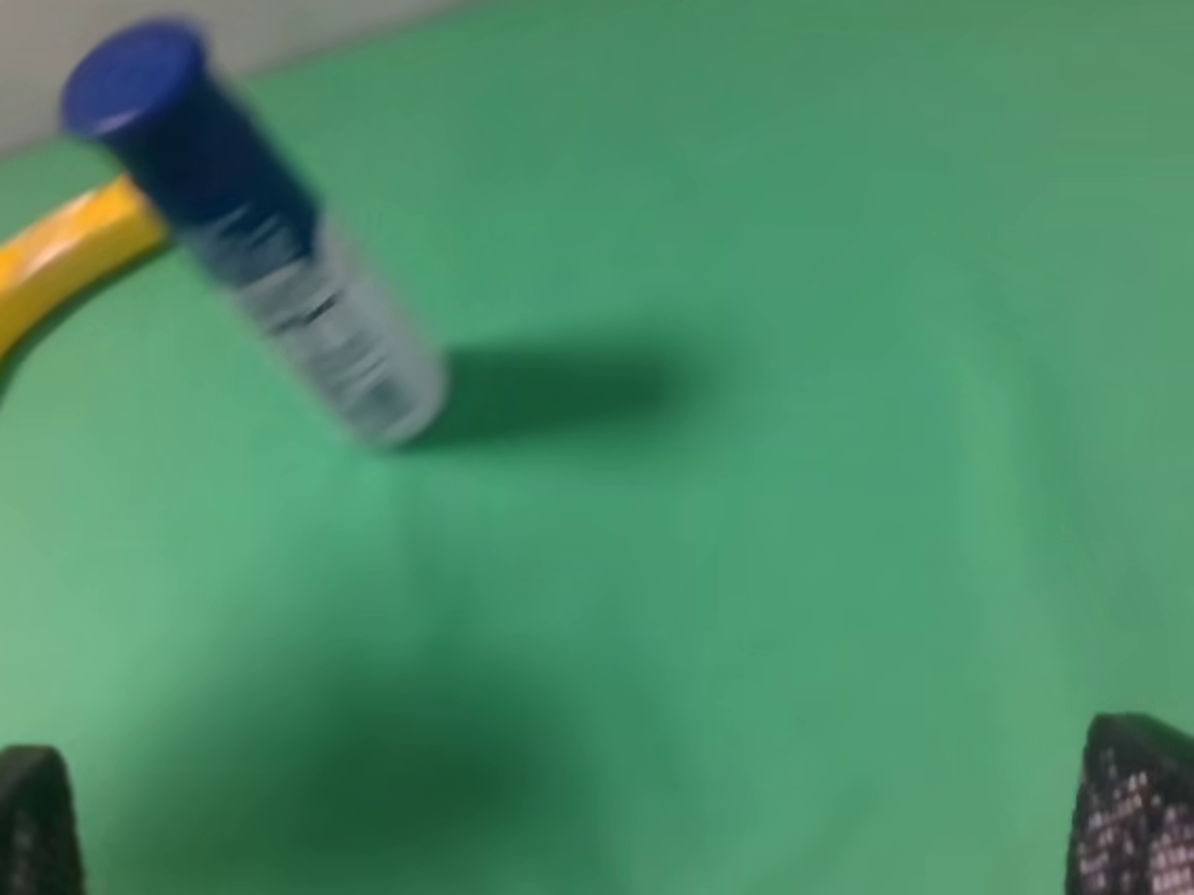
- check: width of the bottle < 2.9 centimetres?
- No.
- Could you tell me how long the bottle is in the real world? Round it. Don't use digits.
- Seventeen centimetres.
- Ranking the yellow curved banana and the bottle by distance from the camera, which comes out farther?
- The yellow curved banana.
